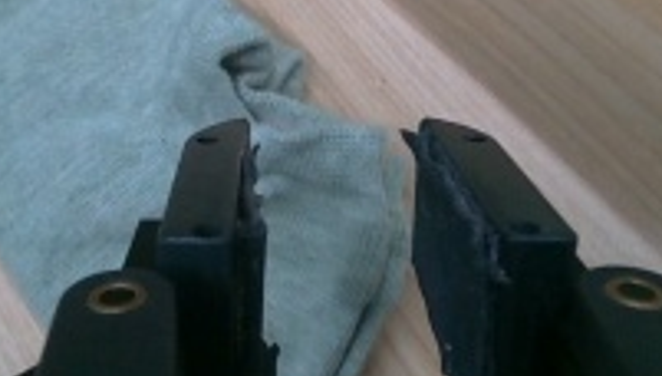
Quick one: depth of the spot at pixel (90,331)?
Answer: 6.4 centimetres
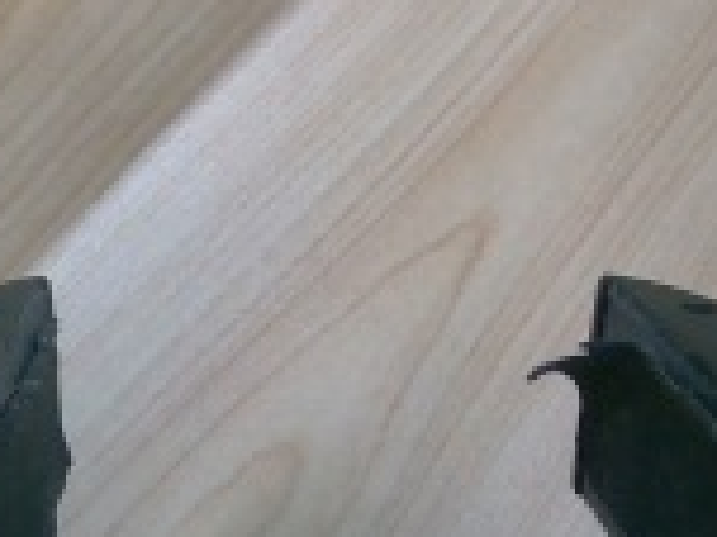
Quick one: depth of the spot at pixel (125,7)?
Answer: 17.7 centimetres
